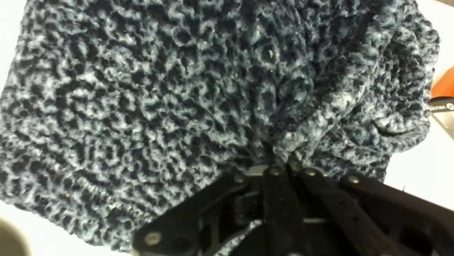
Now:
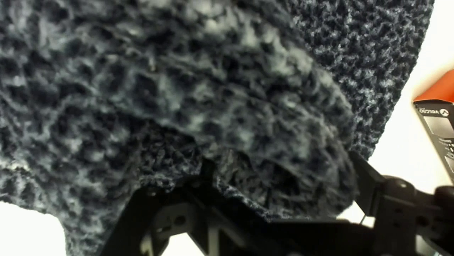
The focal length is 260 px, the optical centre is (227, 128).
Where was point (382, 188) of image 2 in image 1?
on the gripper
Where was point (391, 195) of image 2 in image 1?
on the gripper
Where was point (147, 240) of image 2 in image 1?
on the gripper
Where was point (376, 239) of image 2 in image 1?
on the gripper
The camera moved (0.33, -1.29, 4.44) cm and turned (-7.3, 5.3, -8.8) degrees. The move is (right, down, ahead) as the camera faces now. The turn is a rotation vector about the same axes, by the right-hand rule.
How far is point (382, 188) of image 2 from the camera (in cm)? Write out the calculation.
In image 1: it moves with the camera, so can't triangulate
Depth by eye: about 11.6 cm
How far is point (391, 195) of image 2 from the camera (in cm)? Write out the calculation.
In image 1: it moves with the camera, so can't triangulate
Depth by eye: about 10.7 cm
